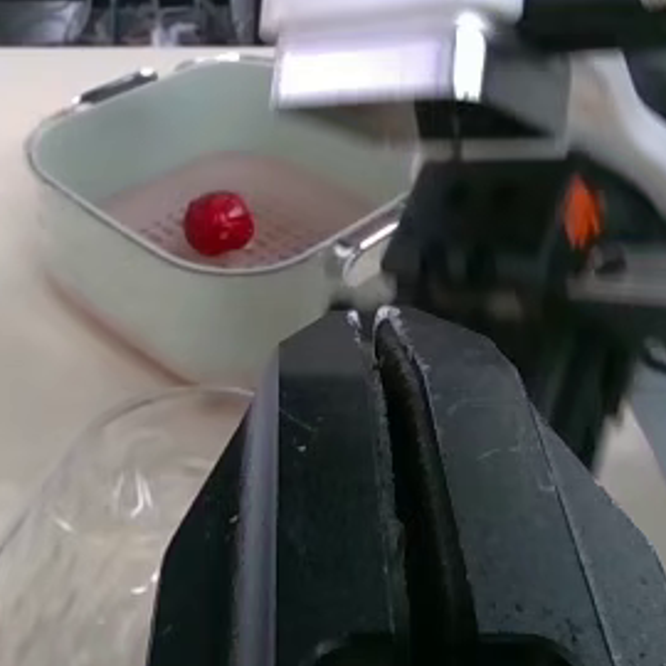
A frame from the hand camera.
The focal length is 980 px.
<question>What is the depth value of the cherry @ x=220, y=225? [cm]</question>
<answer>Looks like 42.9 cm.</answer>
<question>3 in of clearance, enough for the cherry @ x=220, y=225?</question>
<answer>Yep</answer>
